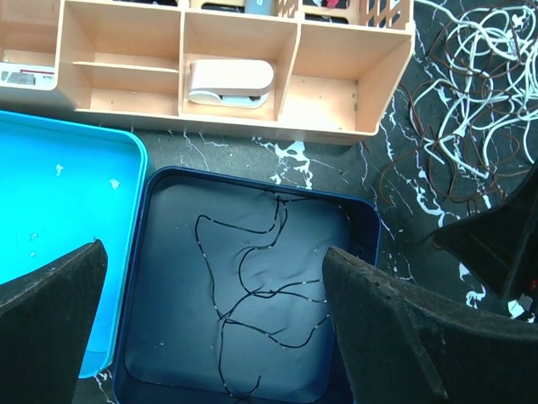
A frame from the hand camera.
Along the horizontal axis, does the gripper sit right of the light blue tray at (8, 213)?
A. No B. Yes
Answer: B
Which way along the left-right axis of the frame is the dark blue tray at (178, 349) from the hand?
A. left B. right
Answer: A
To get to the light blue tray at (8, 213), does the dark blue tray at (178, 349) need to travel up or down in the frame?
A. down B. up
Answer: B
